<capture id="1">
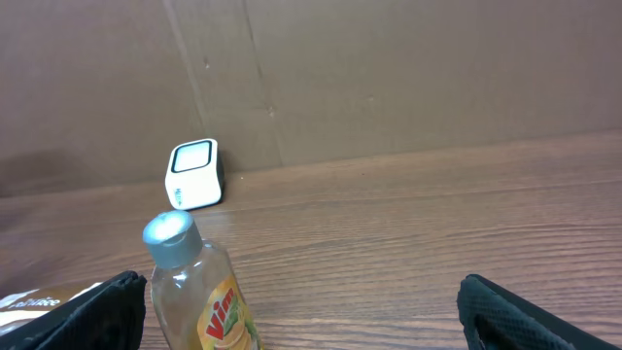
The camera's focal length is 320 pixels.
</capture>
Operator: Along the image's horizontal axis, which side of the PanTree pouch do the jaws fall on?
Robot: right
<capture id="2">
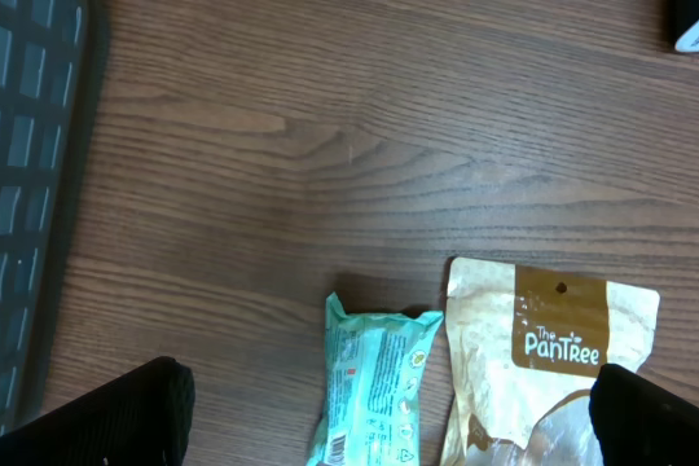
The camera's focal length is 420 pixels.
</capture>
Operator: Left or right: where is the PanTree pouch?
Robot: right
